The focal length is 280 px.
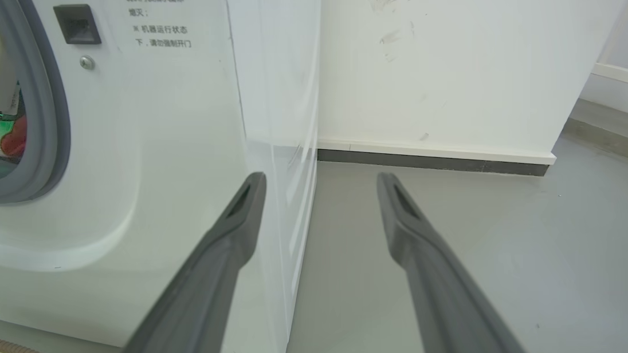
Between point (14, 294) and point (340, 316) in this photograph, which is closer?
point (14, 294)

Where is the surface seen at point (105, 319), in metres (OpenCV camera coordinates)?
(-0.274, 0.188, 0.370)

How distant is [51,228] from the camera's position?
11.54 inches

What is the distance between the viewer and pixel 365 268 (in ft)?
1.940

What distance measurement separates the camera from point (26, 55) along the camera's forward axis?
172 millimetres

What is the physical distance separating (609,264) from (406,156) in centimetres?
51.5

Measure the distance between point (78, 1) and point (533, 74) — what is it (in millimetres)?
873

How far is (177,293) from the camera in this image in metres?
0.067

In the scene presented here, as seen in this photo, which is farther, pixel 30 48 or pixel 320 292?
pixel 320 292

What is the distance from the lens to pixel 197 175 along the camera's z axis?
0.194 m

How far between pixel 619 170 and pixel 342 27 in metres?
0.983

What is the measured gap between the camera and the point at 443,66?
0.690 m

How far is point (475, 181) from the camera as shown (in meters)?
0.812

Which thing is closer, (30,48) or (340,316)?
(30,48)

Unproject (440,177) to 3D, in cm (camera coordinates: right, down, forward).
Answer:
(37.3, 0.1, 83.2)

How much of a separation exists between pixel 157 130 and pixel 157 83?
32 mm

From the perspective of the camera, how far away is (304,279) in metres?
0.572
